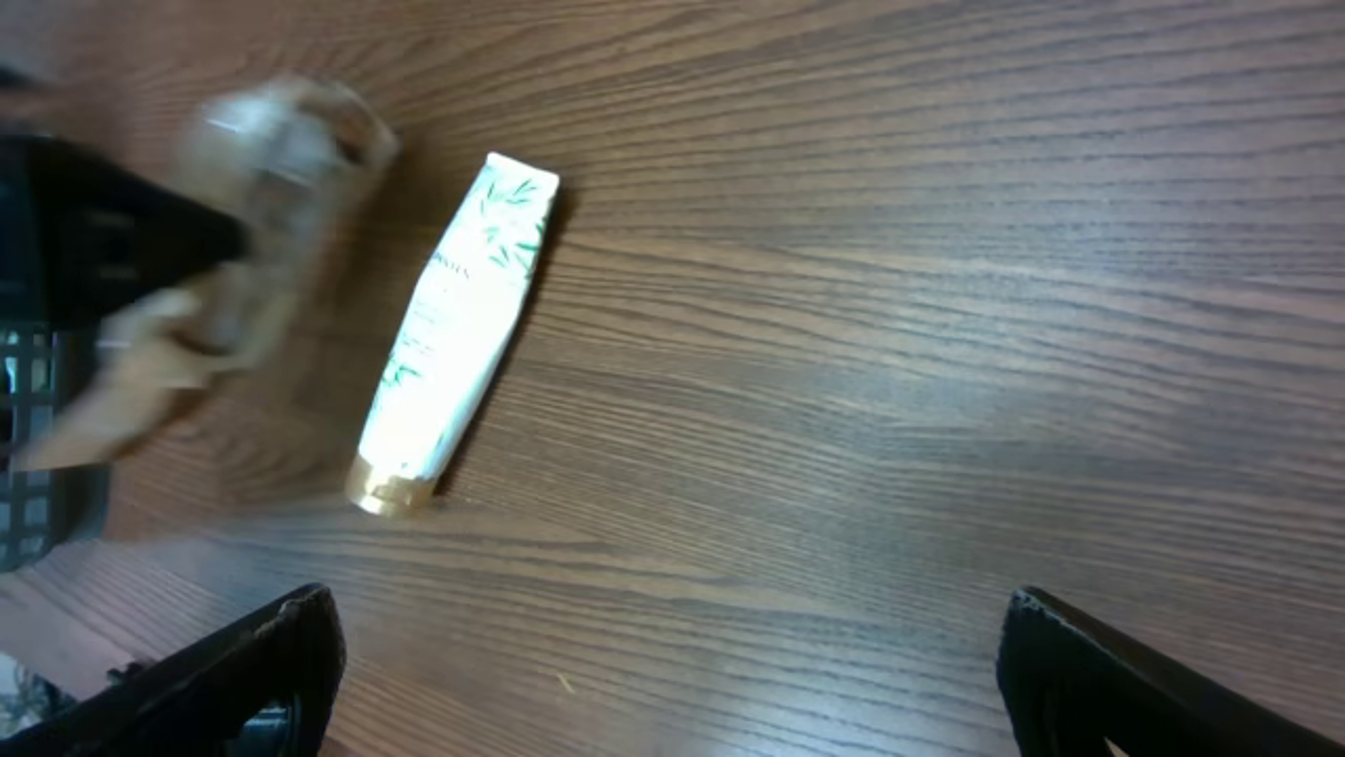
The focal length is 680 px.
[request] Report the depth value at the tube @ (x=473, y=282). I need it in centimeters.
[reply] 37.2 cm
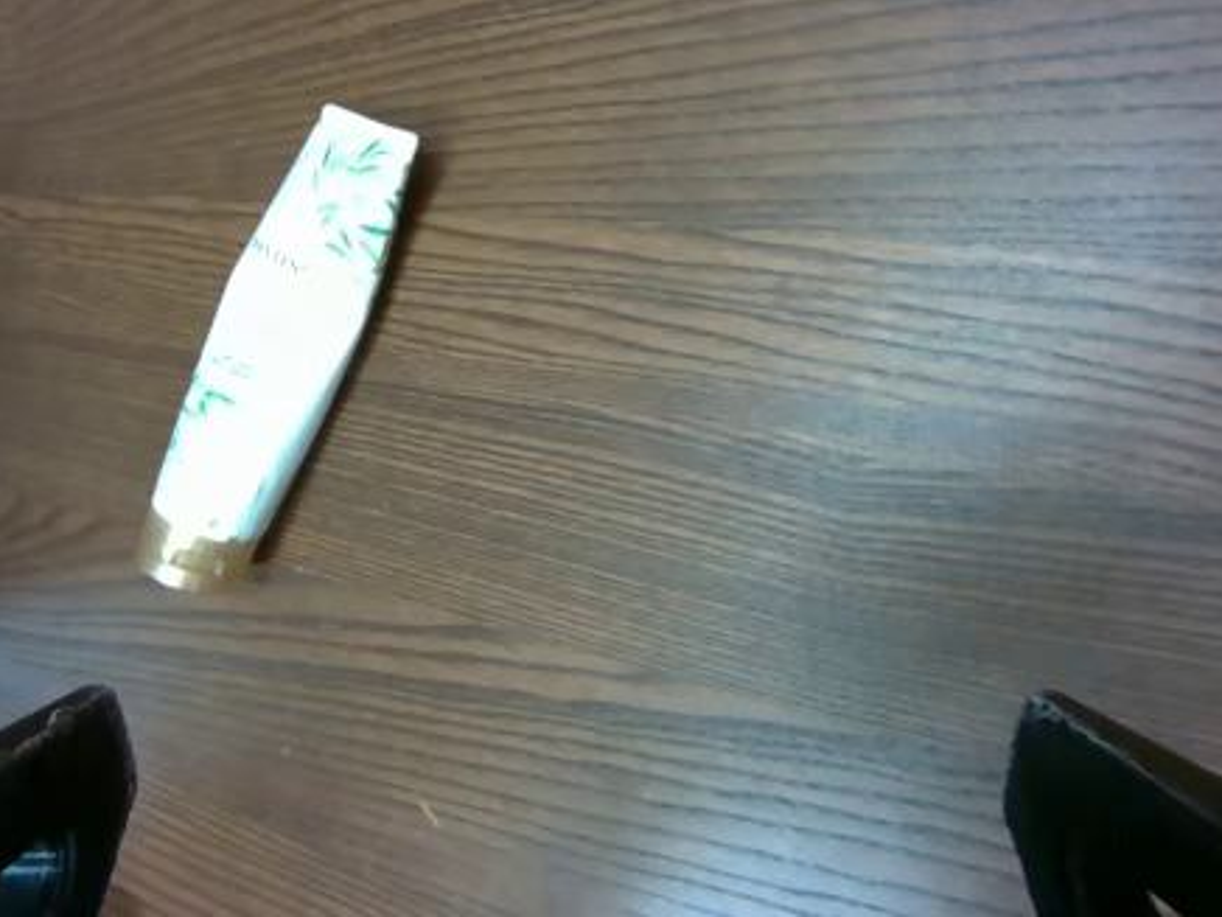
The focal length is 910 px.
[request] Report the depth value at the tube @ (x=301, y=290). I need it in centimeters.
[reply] 37.2 cm
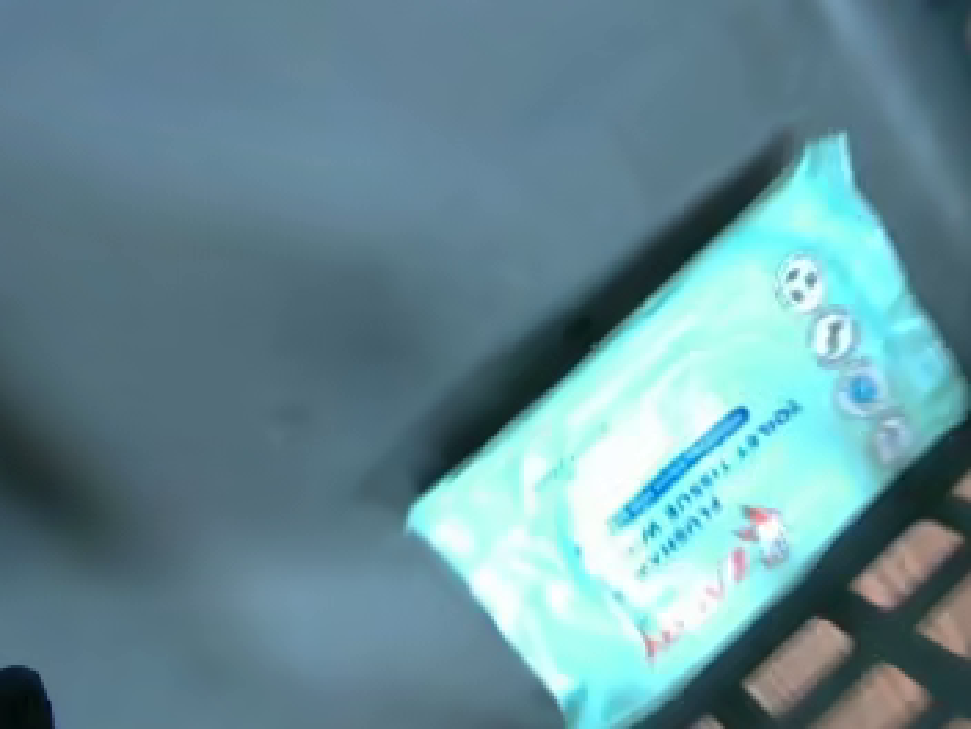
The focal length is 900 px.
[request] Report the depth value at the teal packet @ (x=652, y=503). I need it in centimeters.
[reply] 20.3 cm
